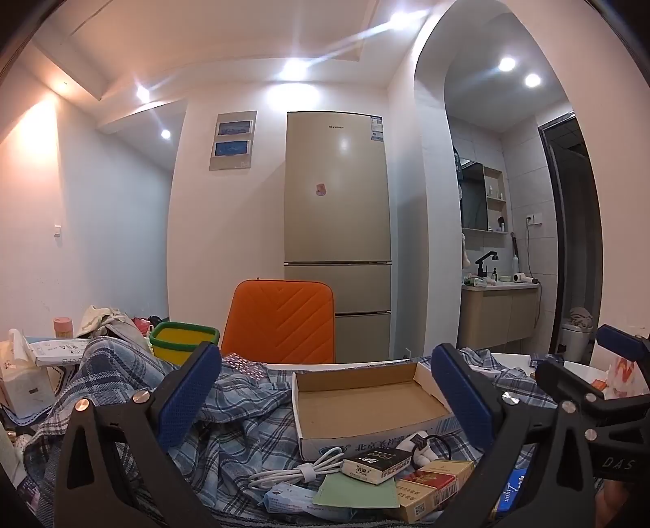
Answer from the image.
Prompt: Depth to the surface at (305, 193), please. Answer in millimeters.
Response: About 1132 mm.

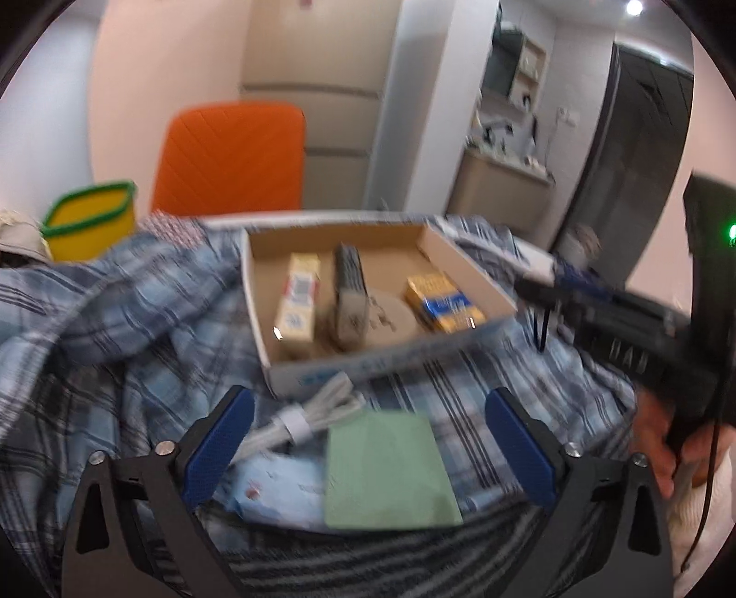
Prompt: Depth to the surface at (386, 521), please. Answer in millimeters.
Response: About 103 mm.

